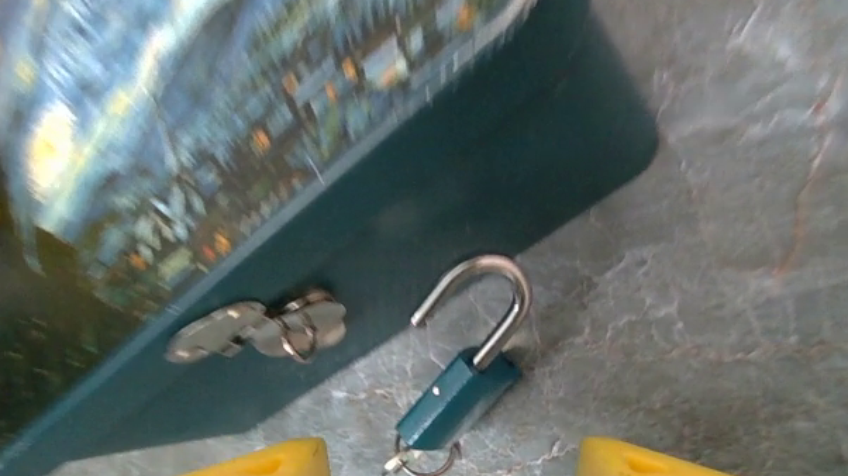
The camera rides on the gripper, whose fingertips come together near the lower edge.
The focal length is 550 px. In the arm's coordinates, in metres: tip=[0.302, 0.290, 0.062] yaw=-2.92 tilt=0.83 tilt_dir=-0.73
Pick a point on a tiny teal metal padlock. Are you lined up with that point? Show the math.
Tiny teal metal padlock: at (481, 373)
Where the gripper would land if it went straight down: (557, 433)
Gap right in the picture ≈ -0.009 m
Gap up in the picture ≈ 0.014 m
Picture right, in the arm's axes = (cos(yaw), sin(yaw)) = (cos(-2.92), sin(-2.92)) = (-0.976, -0.220)
Picture up, in the arm's axes = (-sin(yaw), cos(yaw)) = (0.220, -0.976)
Move = gap right * picture right + gap up * picture up = -0.009 * (-0.976, -0.220) + 0.014 * (0.220, -0.976) = (0.012, -0.012) m
Goal = tip + move = (0.302, 0.290) + (0.012, -0.012) = (0.314, 0.278) m
Length of the move = sqrt(0.012^2 + (-0.012)^2) = 0.017 m
Lined up (within 0.02 m)? 0.017 < 0.02, so yes
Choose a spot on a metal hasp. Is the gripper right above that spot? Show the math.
Metal hasp: at (309, 327)
Where the gripper would land if it went straight down: (557, 433)
Gap right in the picture ≈ -0.034 m
Gap up in the picture ≈ 0.024 m
Picture right, in the arm's axes = (cos(yaw), sin(yaw)) = (cos(-2.92), sin(-2.92)) = (-0.976, -0.220)
Picture up, in the arm's axes = (-sin(yaw), cos(yaw)) = (0.220, -0.976)
Move = gap right * picture right + gap up * picture up = -0.034 * (-0.976, -0.220) + 0.024 * (0.220, -0.976) = (0.038, -0.016) m
Goal = tip + move = (0.302, 0.290) + (0.038, -0.016) = (0.340, 0.274) m
Length of the move = sqrt(0.038^2 + (-0.016)^2) = 0.041 m
Lined up (within 0.02 m)? 0.041 >= 0.02, so no
